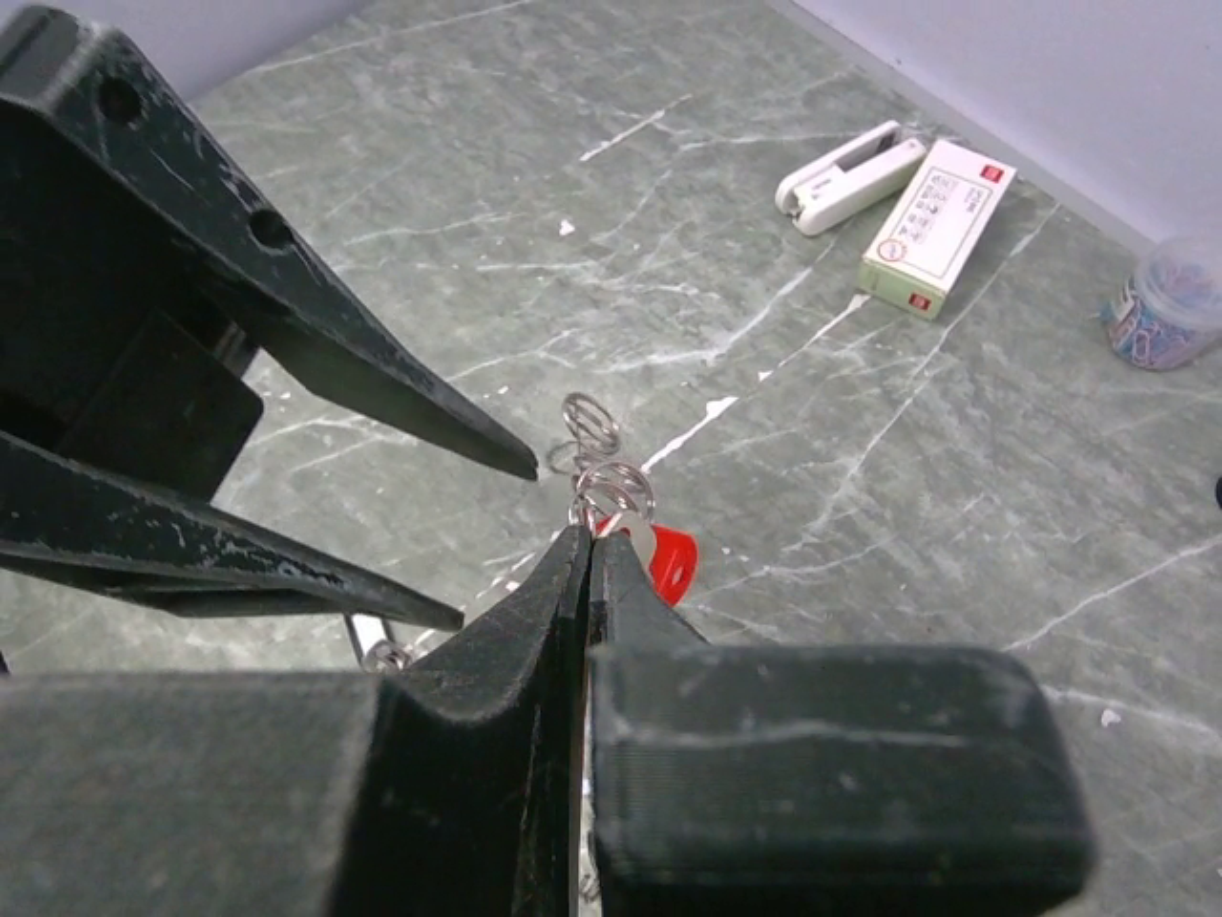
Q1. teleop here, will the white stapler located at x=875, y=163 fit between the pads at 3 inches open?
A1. yes

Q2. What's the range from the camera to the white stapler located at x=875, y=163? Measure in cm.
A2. 50 centimeters

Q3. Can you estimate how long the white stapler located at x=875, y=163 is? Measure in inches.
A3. 4 inches

